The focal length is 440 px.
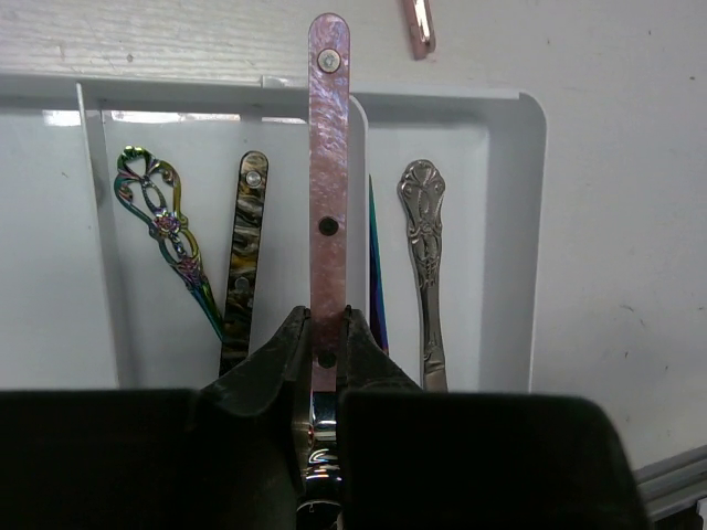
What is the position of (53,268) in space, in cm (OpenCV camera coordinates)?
(-12.0, 0.0, 17.7)

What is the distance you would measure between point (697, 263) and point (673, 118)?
11.4 centimetres

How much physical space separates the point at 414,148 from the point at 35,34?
0.552ft

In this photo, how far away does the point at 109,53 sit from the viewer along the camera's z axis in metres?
0.173

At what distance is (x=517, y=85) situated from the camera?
0.244m

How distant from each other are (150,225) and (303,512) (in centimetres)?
13.7

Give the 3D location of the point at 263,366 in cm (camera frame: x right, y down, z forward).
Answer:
(-1.7, 2.1, 9.2)

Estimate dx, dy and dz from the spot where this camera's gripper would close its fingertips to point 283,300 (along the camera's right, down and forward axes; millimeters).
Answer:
(-25, -1, 64)

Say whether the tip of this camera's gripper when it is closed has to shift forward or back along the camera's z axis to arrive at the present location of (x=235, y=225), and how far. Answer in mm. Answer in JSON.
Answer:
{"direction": "forward", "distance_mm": 38}

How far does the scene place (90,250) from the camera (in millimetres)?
180

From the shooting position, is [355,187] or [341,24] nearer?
[341,24]

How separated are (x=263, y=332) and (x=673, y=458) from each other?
376 millimetres

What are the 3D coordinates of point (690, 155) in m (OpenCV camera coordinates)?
(0.245, -0.081, 0.304)

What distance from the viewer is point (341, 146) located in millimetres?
123

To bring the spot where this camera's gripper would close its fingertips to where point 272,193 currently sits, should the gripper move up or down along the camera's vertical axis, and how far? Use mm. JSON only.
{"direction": "up", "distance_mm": 52}

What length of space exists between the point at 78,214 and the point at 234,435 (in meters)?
0.168

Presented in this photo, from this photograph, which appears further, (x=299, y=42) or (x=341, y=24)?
(x=299, y=42)

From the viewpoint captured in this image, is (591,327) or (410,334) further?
(591,327)

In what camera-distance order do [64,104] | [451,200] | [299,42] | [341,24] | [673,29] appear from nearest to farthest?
[341,24] → [64,104] → [299,42] → [451,200] → [673,29]

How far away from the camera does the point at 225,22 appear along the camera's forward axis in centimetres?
18.6

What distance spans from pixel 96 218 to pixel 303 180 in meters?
0.089

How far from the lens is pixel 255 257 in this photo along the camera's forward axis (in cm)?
19.2

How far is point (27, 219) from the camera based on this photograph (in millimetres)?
170

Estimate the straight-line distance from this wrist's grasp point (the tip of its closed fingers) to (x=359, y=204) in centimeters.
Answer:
6.1

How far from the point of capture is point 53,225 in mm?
174

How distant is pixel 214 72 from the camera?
0.189 metres

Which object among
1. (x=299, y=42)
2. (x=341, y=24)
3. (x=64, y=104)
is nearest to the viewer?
(x=341, y=24)
